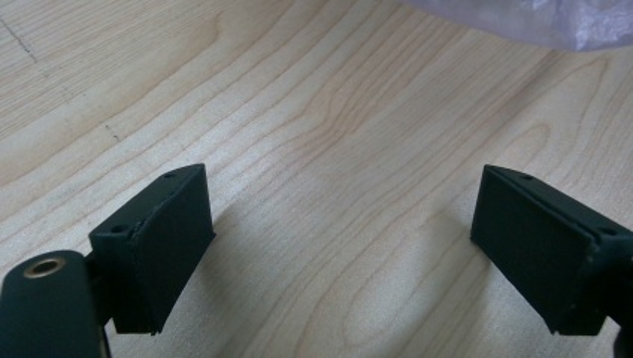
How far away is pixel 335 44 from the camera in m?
0.14

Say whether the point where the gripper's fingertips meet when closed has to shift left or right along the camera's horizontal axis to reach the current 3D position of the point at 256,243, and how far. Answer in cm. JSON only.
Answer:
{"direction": "left", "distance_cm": 2.8}

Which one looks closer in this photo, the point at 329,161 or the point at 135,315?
the point at 135,315

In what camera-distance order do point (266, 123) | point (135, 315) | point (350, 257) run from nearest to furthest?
point (135, 315), point (350, 257), point (266, 123)

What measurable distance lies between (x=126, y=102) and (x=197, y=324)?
0.09m

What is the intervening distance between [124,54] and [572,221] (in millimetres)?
159

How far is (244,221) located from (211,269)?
1.7cm

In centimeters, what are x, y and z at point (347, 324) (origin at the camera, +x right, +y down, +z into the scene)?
(0.8, 4.1, 9.0)

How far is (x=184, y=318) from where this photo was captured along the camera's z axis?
0.298ft

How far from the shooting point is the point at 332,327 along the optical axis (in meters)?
0.09

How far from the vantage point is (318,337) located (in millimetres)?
89

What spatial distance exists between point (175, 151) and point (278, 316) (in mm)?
66

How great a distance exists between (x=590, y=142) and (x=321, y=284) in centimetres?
10.8

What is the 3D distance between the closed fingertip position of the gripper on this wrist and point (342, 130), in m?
0.03

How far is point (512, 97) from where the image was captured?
0.12 m

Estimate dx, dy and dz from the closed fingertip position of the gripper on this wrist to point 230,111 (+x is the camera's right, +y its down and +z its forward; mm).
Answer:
(-42, -33, 7)

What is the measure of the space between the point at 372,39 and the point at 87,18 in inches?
4.95

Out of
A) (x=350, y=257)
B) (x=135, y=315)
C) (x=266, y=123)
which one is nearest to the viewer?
(x=135, y=315)

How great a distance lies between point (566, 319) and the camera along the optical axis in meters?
0.07

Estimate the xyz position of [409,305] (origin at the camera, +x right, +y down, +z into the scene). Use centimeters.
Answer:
(2.7, 3.6, 9.2)

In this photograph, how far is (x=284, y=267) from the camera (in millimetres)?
97

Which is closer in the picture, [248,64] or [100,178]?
[100,178]

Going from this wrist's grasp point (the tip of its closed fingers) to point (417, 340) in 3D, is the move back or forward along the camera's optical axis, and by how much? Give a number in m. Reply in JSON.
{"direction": "back", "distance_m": 0.025}

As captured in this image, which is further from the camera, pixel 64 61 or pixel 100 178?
pixel 64 61

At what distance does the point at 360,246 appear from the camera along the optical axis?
0.10m

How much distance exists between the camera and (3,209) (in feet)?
0.34

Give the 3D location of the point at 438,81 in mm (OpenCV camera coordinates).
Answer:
(48, -39, 127)
